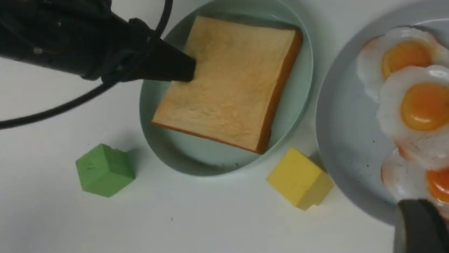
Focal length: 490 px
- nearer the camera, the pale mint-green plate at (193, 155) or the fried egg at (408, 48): The fried egg.
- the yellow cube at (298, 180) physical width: 0.046 m.
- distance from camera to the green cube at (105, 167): 0.457 m.
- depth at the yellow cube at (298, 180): 0.370 m.
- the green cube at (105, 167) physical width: 0.052 m.
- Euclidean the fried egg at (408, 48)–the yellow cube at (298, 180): 0.138 m.
